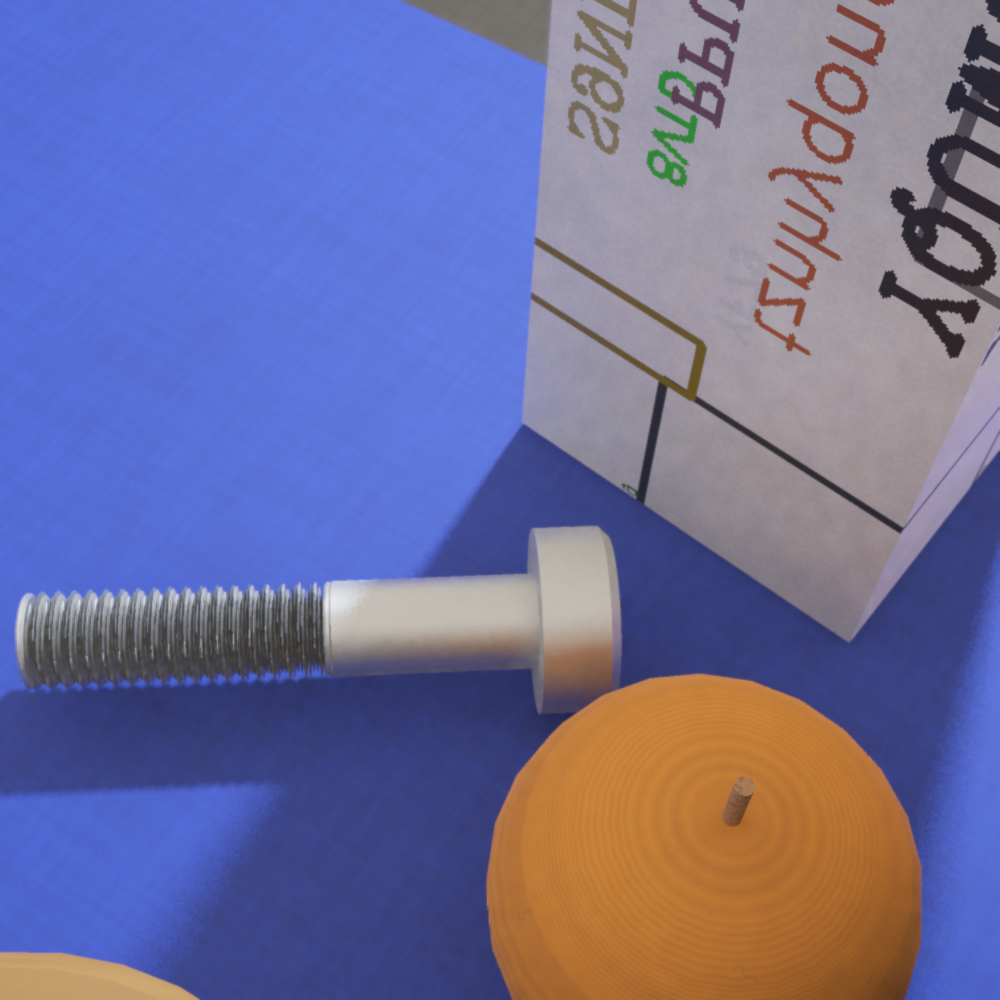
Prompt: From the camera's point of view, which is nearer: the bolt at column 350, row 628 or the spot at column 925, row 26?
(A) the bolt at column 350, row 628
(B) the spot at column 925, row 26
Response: B

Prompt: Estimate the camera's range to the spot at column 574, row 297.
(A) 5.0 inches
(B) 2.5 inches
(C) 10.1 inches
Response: C

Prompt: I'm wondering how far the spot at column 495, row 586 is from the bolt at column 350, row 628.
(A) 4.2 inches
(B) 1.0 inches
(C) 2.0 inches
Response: B

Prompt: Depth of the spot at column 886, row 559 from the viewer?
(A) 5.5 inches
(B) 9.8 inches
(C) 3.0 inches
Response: B

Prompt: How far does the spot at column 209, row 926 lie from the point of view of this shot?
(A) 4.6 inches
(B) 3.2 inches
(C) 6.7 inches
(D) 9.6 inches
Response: D

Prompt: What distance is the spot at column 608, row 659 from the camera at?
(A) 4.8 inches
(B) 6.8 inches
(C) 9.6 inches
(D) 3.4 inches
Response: C

